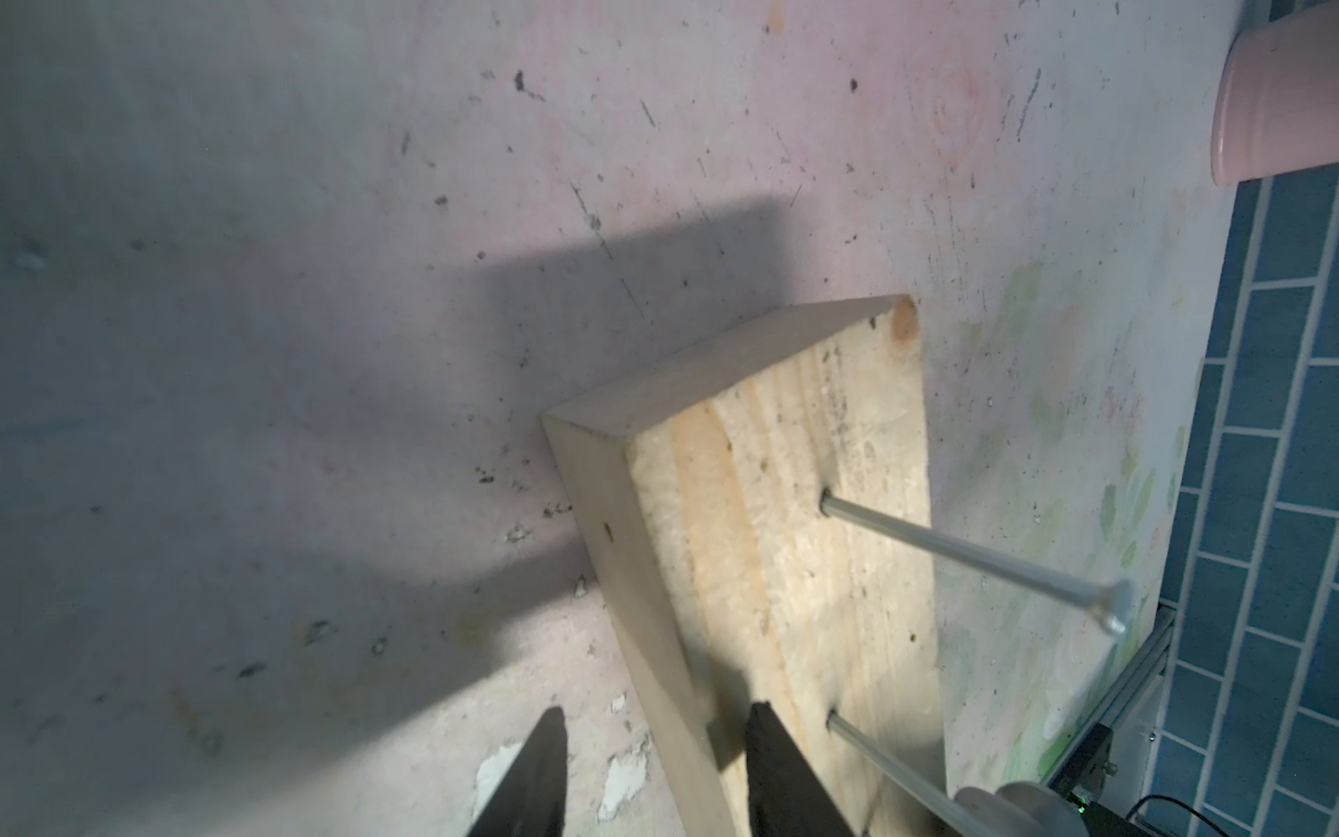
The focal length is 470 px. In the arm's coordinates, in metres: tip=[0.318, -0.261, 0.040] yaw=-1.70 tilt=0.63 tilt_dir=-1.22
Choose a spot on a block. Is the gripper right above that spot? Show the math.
Block: at (782, 471)
Going straight down, the gripper lands at: (593, 642)
Offset right in the picture: about 0.023 m
Offset up in the picture: about 0.046 m
Picture right, in the arm's axes = (cos(yaw), sin(yaw)) = (cos(-1.70), sin(-1.70)) = (-0.129, -0.992)
Picture up, in the arm's axes = (-sin(yaw), cos(yaw)) = (0.992, -0.129)
Move = offset right * picture right + offset up * picture up = 0.023 * (-0.129, -0.992) + 0.046 * (0.992, -0.129) = (0.043, -0.029) m
Target = tip + move = (0.318, -0.261) + (0.043, -0.029) = (0.361, -0.290) m
Length of the move = sqrt(0.043^2 + (-0.029)^2) = 0.052 m
Lined up (within 0.02 m)? 0.052 >= 0.02, so no
